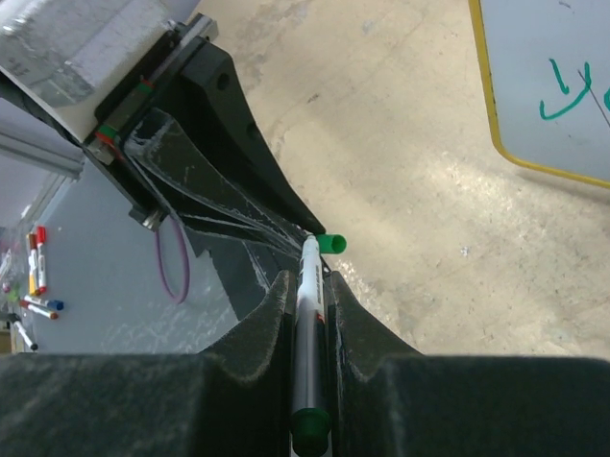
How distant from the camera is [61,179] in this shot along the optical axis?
799 mm

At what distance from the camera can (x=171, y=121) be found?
16.4 centimetres

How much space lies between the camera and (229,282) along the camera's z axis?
1.445 feet

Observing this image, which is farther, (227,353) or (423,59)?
(423,59)

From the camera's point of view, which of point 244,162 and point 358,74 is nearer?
point 244,162

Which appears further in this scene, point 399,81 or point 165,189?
point 399,81

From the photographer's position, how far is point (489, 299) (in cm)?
28.4

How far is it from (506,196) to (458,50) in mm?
138

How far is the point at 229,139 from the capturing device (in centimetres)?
19.8

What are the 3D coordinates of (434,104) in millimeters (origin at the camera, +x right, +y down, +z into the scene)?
(109, -104, 348)

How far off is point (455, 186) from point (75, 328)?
0.581m

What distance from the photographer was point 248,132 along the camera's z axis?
0.669 ft

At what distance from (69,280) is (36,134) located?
0.824ft

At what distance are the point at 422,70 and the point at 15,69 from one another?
325 mm

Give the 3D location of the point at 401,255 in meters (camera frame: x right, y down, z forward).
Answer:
(0.077, 0.022, 0.333)

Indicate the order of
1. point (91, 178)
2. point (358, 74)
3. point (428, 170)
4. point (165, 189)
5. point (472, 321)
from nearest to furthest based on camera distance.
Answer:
point (165, 189) < point (472, 321) < point (428, 170) < point (358, 74) < point (91, 178)

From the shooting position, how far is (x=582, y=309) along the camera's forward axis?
0.248 meters

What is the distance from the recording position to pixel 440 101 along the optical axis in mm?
345

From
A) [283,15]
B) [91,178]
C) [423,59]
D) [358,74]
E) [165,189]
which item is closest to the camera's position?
[165,189]

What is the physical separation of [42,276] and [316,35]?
0.612m

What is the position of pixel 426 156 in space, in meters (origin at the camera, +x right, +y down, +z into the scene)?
(0.100, -0.059, 0.341)

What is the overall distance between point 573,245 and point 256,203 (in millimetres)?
203

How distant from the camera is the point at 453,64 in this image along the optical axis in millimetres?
346
